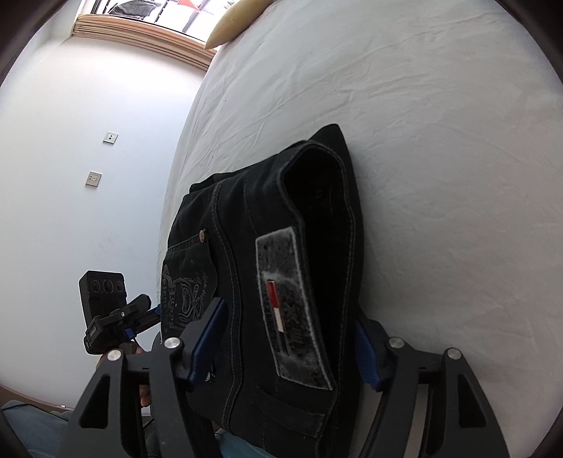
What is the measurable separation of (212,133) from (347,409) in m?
0.378

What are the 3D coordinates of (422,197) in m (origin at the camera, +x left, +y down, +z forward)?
(-0.063, -0.021, 0.081)

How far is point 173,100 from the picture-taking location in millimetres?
1380

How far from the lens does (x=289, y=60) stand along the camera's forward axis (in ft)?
0.609

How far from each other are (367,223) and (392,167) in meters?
0.032

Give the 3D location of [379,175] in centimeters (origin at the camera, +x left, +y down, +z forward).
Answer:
(-5.0, -3.4, 9.9)

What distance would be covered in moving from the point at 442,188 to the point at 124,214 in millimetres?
1368

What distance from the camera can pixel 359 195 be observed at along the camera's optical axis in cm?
10.8

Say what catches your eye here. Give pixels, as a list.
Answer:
- yellow pillow [235,21]
- jeans [281,246]

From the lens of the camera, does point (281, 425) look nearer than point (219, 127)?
Yes

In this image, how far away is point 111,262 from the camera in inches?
36.25

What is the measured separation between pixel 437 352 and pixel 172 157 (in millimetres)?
1637

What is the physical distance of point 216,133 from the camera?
0.294 meters

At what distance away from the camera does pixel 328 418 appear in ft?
0.270

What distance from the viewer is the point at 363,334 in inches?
3.36

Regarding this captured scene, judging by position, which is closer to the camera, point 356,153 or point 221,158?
point 356,153

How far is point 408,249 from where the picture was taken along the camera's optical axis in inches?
3.36

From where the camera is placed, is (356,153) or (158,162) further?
(158,162)
